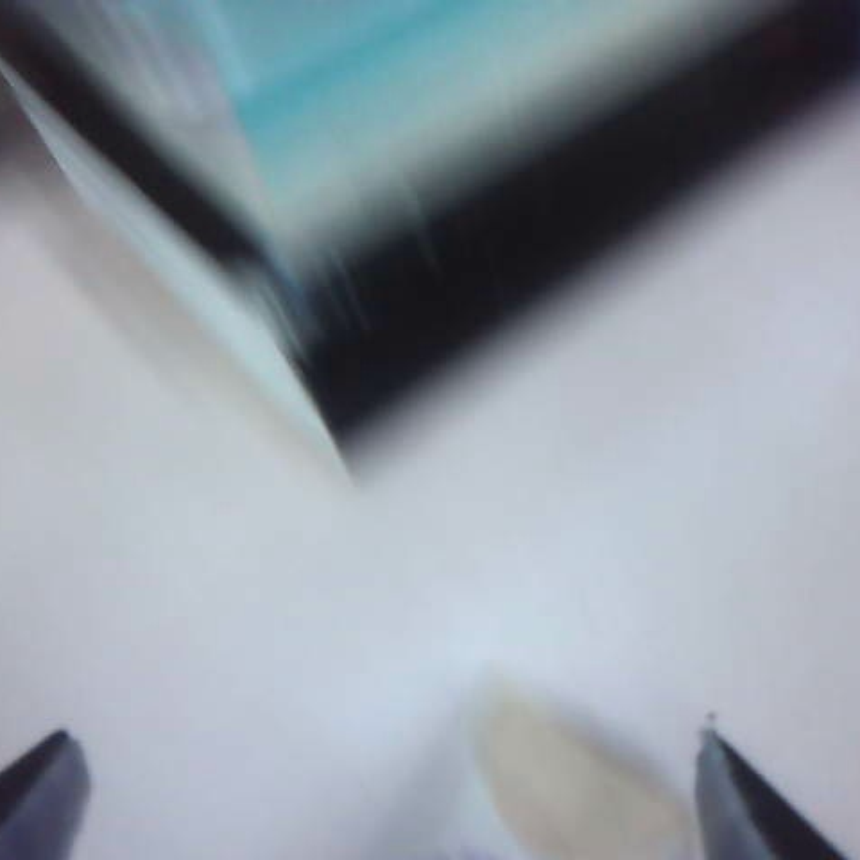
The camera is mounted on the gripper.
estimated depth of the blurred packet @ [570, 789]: 8.0 inches
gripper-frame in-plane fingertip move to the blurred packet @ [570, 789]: Right by 1.4 inches, then down by 3.8 inches
